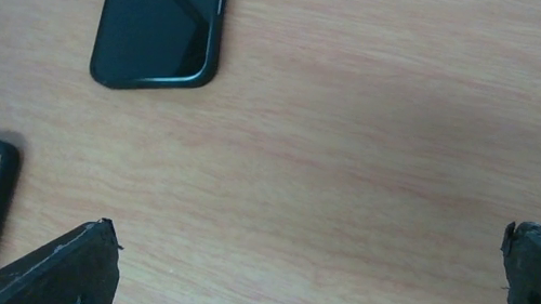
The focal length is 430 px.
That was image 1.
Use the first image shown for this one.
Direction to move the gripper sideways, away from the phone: right.
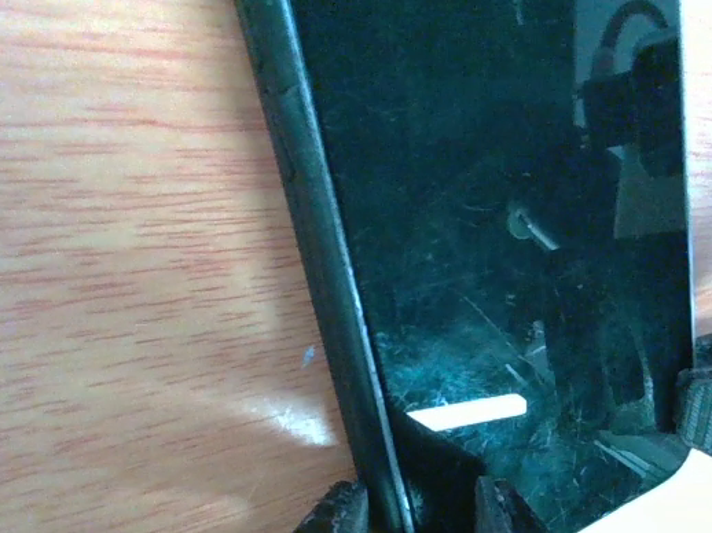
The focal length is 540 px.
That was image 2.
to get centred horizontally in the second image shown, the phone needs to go left.
